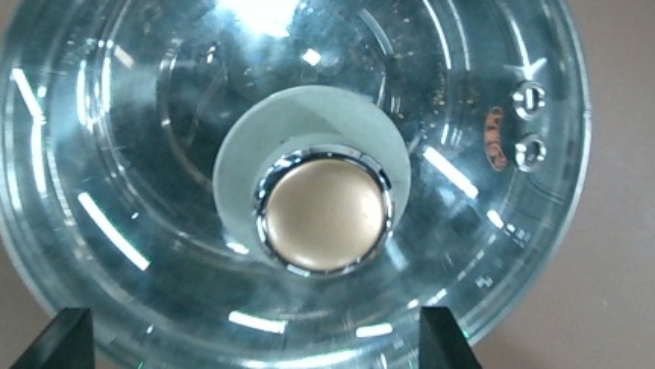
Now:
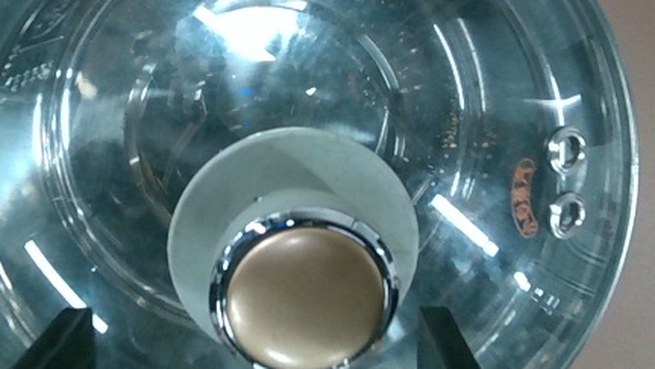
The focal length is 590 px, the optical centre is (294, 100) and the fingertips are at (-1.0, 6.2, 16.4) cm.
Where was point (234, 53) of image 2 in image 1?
[249, 27]
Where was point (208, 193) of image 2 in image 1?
[244, 139]
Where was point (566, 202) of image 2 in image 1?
[529, 142]
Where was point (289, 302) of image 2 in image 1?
[312, 218]
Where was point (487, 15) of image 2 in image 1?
out of view
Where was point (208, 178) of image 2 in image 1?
[244, 127]
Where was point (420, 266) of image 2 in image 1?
[412, 193]
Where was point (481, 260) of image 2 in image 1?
[461, 189]
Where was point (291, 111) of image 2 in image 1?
[301, 76]
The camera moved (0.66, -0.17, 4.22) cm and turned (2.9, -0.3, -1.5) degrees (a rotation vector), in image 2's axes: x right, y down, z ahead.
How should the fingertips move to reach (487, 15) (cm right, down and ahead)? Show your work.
Same point in image 1: out of view, so can't triangulate
Depth by eye ≈ 20.1 cm
Right of the camera = (x - centre x) · depth / focal length = (487 - 294) · 20.1 / 590 = 6.6 cm
Down from the camera = (y - centre y) · depth / focal length = (15 - 100) · 20.1 / 590 = -2.9 cm
From the fingertips = (right, down, depth) - fingertips = (6.6, -2.9, 20.1) - (-1.0, 6.2, 16.4) = (7.6, -9.1, 3.7) cm
If I closed now, would that point be between the fingertips? no
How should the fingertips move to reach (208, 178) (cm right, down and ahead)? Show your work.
Same point in image 1: (244, 127)
Lens distortion: small
Corrected for the turn = (244, 127) rotated by (-2.9, 0.3, 1.5) degrees = (246, 156)
Shift in x = 246 - 208 = 38 px
Pixels from centre = 246 - 294 = -48 px
Depth = (focal length · move right - pixels from centre · move ahead) / shift = (590 · 0.66 - (-48) · 4.22) / 38 = (389.4 - (-202.56)) / 38 = 591.96 / 38 = 15.6 cm
Right of the camera = (x - centre x) · depth / focal length = (208 - 294) · 15.6 / 590 = -2.3 cm
Down from the camera = (y - centre y) · depth / focal length = (178 - 100) · 15.6 / 590 = 2.1 cm
From the fingertips = (right, down, depth) - fingertips = (-2.3, 2.1, 15.6) - (-1.0, 6.2, 16.4) = (-1.3, -4.1, -0.8) cm
If I closed now, would that point be between the fingertips? no
